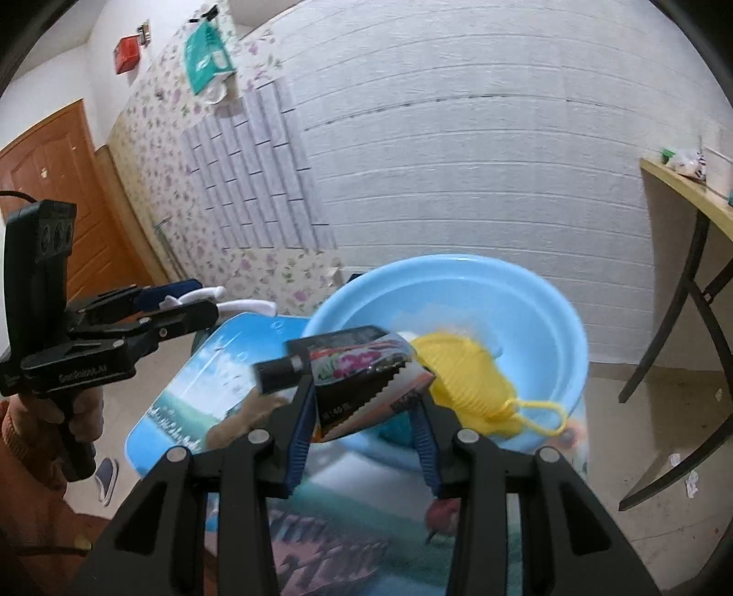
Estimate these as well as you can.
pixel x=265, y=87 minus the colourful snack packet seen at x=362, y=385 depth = 49.8 centimeters
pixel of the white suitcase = white suitcase not visible
